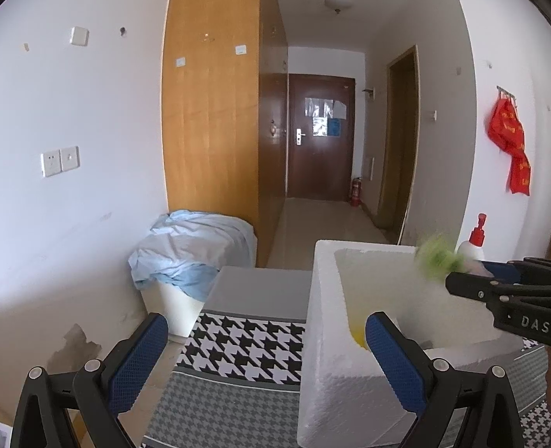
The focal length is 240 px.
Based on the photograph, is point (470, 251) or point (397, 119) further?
point (397, 119)

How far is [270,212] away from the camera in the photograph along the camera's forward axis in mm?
1961

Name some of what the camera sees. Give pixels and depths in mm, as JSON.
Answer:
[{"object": "wardrobe", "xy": [209, 109], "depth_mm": 1206}, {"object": "houndstooth-covered table", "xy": [241, 346], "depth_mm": 307}, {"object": "white foam box", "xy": [342, 393], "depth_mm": 109}]

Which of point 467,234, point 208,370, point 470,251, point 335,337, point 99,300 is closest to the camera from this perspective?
point 335,337

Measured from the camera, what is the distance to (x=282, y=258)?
2072 mm

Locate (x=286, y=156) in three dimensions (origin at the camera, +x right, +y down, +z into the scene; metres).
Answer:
(0.186, -1.078, 3.706)

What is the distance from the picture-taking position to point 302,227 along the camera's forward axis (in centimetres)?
276.2

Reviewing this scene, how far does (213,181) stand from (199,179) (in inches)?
3.51

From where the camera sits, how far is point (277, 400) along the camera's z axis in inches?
8.91

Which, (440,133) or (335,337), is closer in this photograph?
(335,337)

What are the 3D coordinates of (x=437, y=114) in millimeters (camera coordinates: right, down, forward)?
(1219, -849, 1362)

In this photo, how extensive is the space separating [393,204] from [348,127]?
1.516m

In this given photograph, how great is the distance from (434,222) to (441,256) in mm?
1701

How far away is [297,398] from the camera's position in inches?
8.98

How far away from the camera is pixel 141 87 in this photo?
38.50 inches

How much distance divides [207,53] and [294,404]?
60.10 inches

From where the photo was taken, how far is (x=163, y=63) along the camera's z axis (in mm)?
1102

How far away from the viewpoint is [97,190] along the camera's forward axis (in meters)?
0.811
